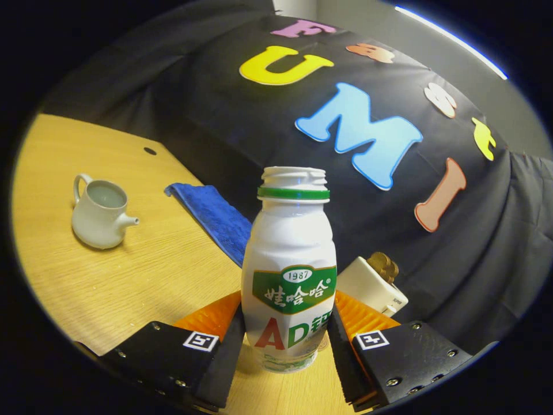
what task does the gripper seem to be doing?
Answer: gripping a bottle
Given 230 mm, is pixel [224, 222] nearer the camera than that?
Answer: No.
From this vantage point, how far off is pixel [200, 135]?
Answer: 562 mm.
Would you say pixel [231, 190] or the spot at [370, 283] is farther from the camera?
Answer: Pixel [231, 190].
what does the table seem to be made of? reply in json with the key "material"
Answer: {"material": "wood"}
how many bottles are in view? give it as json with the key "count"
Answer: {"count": 1}
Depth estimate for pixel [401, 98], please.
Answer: 440 mm.
